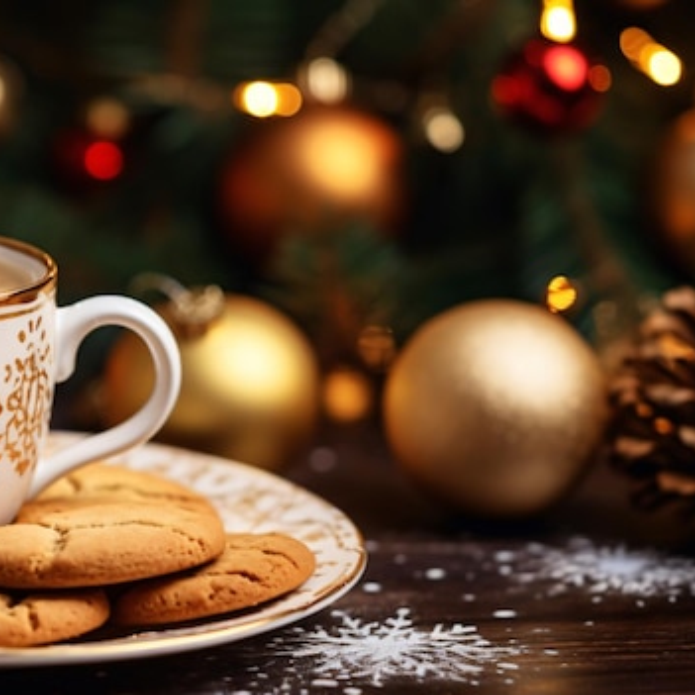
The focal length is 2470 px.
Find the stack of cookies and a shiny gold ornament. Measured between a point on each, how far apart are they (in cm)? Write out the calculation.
Stack of cookies: at (92, 567), depth: about 52.4 cm
Shiny gold ornament: at (496, 408), depth: about 63.9 cm
Offset in the image plane: about 10.8 cm
Depth offset = 63.9 - 52.4 = 11.5 cm
Straight-line distance = sqrt(offset in the image plane^2 + depth offset^2) = sqrt(10.8^2 + 11.5^2) = 15.8 cm
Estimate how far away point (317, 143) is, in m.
0.764
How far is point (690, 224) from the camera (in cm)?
72.6
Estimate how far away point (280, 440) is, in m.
0.695
